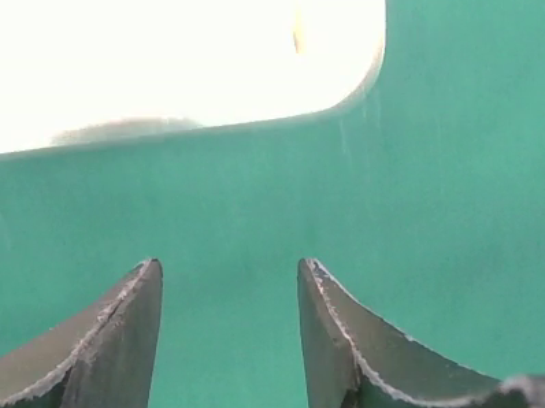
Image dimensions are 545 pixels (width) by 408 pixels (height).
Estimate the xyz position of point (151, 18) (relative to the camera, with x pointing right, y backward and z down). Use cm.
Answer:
(-5.3, -22.7, -8.1)

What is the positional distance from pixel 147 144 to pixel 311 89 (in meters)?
0.08

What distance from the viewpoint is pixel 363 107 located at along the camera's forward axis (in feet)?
0.84

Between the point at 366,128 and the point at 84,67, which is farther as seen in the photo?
the point at 366,128

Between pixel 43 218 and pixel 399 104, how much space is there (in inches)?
7.01

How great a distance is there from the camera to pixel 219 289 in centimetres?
27.2

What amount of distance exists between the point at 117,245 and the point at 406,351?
19.6 centimetres

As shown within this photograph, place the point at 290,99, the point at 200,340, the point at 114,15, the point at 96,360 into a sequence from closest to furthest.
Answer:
the point at 96,360
the point at 114,15
the point at 290,99
the point at 200,340

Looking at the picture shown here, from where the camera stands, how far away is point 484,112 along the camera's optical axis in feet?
0.88

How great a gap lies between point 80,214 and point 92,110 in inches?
1.97

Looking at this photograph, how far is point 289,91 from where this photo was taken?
0.810 ft

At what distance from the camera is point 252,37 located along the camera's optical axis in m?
0.24

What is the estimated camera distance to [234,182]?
25.7cm

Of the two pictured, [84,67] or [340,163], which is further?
[340,163]

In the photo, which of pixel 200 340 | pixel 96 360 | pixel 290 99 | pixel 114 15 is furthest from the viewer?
pixel 200 340

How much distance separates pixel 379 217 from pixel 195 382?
0.13 meters

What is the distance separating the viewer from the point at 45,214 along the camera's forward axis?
24.6 cm

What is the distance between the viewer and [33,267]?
252 millimetres

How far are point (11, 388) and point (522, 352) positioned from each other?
31.4 cm

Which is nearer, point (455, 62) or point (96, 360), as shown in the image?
point (96, 360)

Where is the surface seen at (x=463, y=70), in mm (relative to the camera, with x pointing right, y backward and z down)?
(94, -261, -66)

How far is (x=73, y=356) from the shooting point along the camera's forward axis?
0.271ft

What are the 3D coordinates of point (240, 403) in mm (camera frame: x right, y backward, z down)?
(-18, -293, 107)
